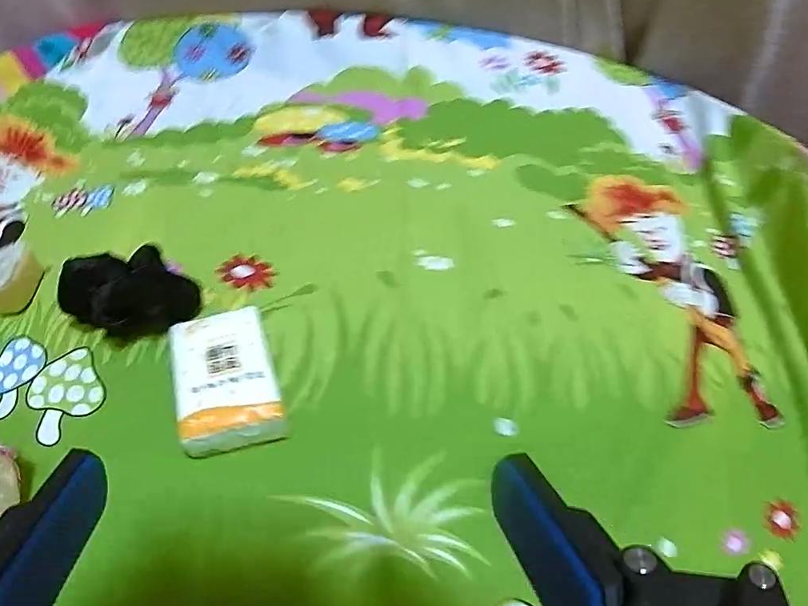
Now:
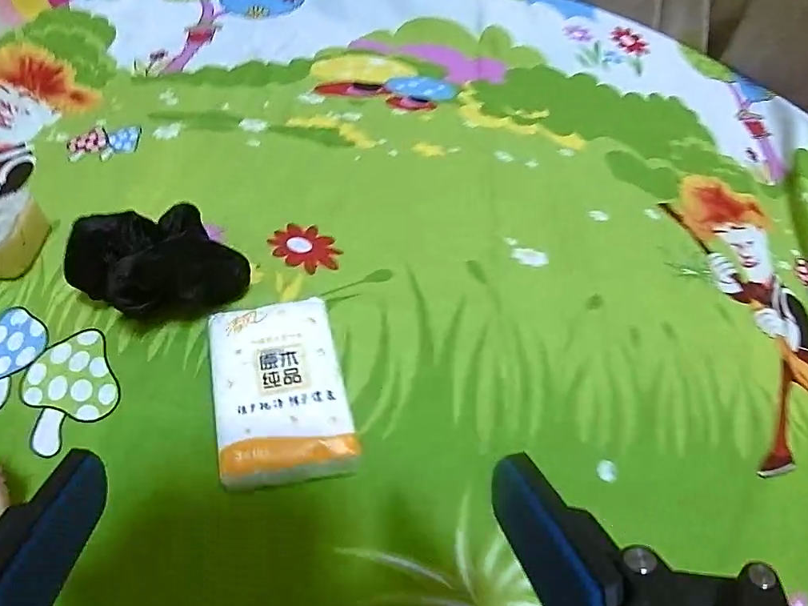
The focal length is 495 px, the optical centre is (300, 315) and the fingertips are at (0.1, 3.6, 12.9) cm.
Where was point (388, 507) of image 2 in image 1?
[313, 462]
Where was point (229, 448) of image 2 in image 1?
[185, 418]
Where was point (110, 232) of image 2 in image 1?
[92, 269]
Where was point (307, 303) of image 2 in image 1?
[244, 311]
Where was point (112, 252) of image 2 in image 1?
[94, 284]
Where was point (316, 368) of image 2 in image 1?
[249, 356]
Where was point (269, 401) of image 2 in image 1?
[214, 382]
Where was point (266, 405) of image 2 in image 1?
[212, 385]
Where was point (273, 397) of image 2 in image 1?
[217, 378]
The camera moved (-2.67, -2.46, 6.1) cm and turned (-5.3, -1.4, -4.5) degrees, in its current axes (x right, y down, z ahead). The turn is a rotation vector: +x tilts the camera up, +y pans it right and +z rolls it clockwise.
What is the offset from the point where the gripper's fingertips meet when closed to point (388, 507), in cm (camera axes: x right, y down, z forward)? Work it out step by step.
In image 1: (313, 462)
Lens distortion: too large to triangulate
Estimated depth: about 18.3 cm
Right of the camera: about 3.5 cm
Down from the camera: about 7.6 cm
Offset = (right, down, depth) - fingertips = (3.5, 7.6, 18.3) - (0.1, 3.6, 12.9) = (3.4, 4.0, 5.4) cm
Between the fingers? no
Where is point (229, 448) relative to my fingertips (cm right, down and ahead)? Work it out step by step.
In image 1: (185, 418)
Lens distortion: small
Corrected for the turn = (185, 418) rotated by (5.3, 1.4, 4.5) degrees = (193, 362)
Shift in y = 362 - 448 = -86 px
Pixels from centre = 362 - 315 = 47 px
Depth = (focal length * move down - pixels from centre * move ahead) / shift = (495 * (-2.46) - 47 * 6.1) / (-86) = (-1217.7 - 286.7) / (-86) = -1504.4 / (-86) = 17.5 cm
Right of the camera: about -2.6 cm
Down from the camera: about 4.9 cm
Offset = (right, down, depth) - fingertips = (-2.6, 4.9, 17.5) - (0.1, 3.6, 12.9) = (-2.7, 1.3, 4.6) cm
Between the fingers? no
